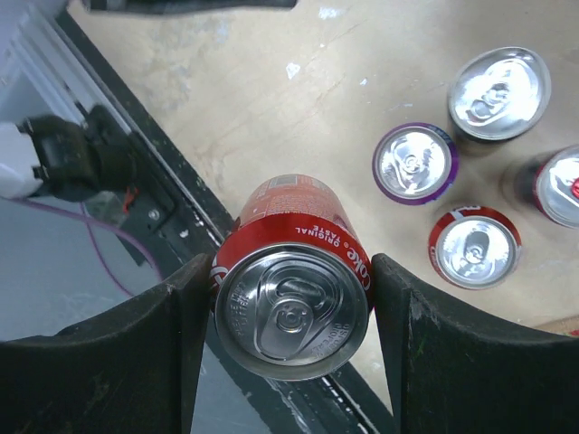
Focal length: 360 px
[request] What's the 3D distance the red cola can at (290, 271) to the purple aluminium beverage can at (414, 162)?
Options: 184 mm | 112 mm
[reply] 184 mm
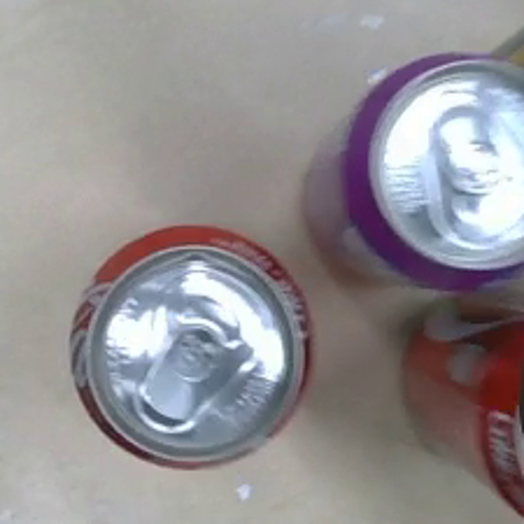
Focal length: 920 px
[request] What's the 3D distance the red cola can at (194, 324) to the purple aluminium beverage can at (448, 185)?
Options: 114 mm | 49 mm | 74 mm
[reply] 74 mm
